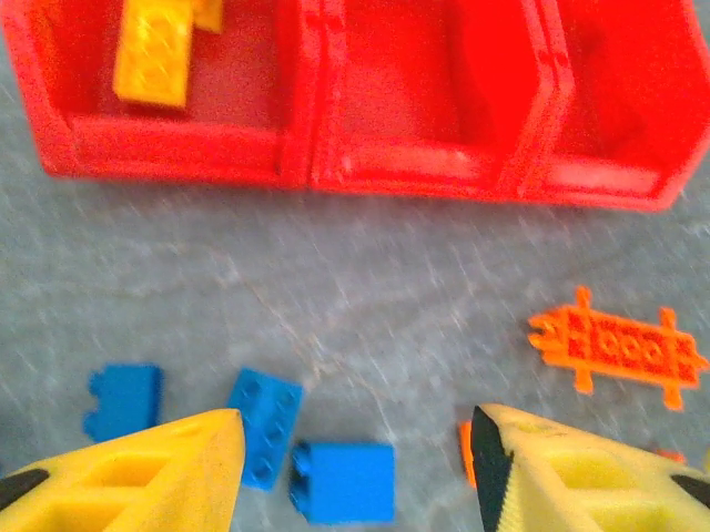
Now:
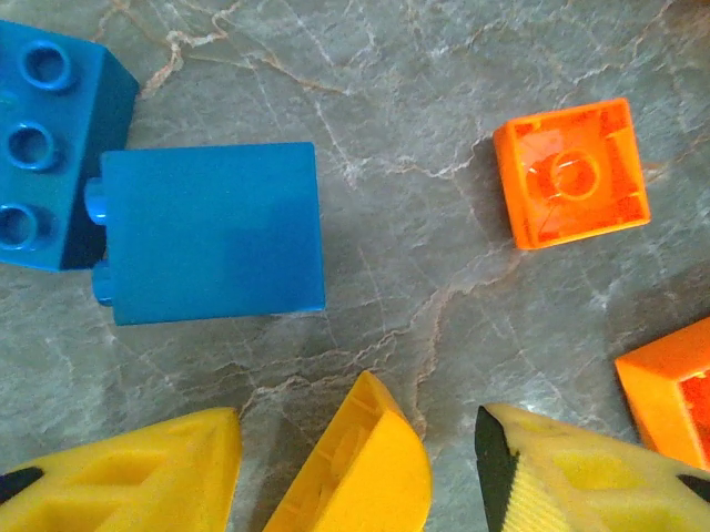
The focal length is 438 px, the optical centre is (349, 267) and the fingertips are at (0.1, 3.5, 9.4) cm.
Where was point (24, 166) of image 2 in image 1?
[272, 446]
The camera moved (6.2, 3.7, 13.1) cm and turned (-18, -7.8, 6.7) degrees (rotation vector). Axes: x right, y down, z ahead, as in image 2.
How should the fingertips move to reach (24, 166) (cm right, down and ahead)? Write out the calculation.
Match in image 1: (272, 446)
Lens distortion: small
Without the rotation = (272, 446) rotated by (18, 7.8, -6.7) degrees = (348, 302)
Parallax in x = 348 - 24 = 324 px
Pixels from centre = 348 - 349 = -1 px
Depth = (focal length · move right - pixels from centre · move ahead) / parallax = (438 · 6.2 - (-1) · 13.1) / 324 = (2715.6 - (-13.1)) / 324 = 2728.7 / 324 = 8.4 cm
Right of the camera = (x - centre x) · depth / focal length = (24 - 349) · 8.4 / 438 = -6.2 cm
Down from the camera = (y - centre y) · depth / focal length = (166 - 267) · 8.4 / 438 = -1.9 cm
Offset = (right, down, depth) - fingertips = (-6.2, -1.9, 8.4) - (0.1, 3.5, 9.4) = (-6.3, -5.4, -1.0) cm
Is that point where the fingertips would close? no
